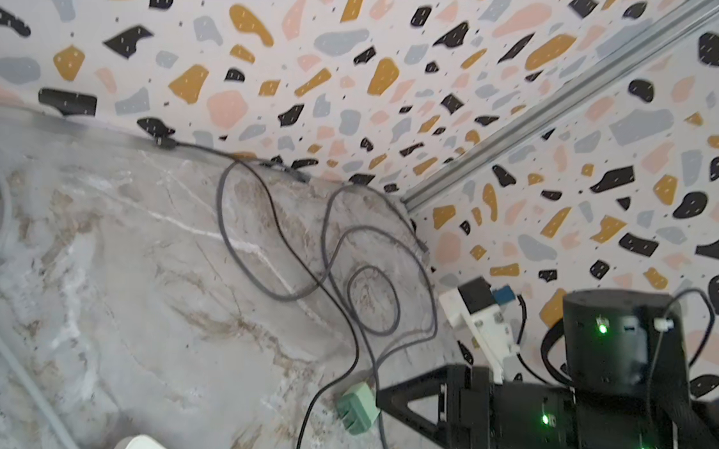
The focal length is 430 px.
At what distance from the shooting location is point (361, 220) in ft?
2.427

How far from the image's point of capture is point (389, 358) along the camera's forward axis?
0.631 meters

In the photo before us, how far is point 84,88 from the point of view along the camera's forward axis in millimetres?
389

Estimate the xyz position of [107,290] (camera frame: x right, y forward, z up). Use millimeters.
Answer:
(-234, 360, -57)

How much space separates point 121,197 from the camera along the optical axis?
1.358 feet

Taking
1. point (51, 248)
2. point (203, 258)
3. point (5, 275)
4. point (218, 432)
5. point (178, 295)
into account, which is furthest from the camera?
point (203, 258)

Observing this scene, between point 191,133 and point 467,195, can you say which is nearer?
point 191,133

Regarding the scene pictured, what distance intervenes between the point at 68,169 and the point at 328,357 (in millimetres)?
358

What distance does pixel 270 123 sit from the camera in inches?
22.29

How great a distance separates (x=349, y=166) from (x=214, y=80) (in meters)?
0.321

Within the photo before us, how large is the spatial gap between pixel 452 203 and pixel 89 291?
2.279 feet

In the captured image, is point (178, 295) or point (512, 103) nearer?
point (178, 295)

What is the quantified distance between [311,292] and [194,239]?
0.175 metres

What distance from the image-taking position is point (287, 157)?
0.647 meters

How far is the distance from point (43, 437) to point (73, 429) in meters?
0.021

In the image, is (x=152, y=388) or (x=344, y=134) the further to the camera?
(x=344, y=134)

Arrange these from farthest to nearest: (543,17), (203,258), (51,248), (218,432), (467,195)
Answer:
(467,195) > (543,17) > (203,258) > (218,432) > (51,248)

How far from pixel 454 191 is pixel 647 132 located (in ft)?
0.966

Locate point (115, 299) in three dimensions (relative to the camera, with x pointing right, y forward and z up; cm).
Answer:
(-22.7, 36.3, -6.6)

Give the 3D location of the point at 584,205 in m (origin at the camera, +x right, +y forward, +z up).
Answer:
(0.350, 0.780, 0.027)

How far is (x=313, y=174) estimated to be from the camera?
2.349ft

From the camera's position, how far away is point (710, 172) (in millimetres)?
704

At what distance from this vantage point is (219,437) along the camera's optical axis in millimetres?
383
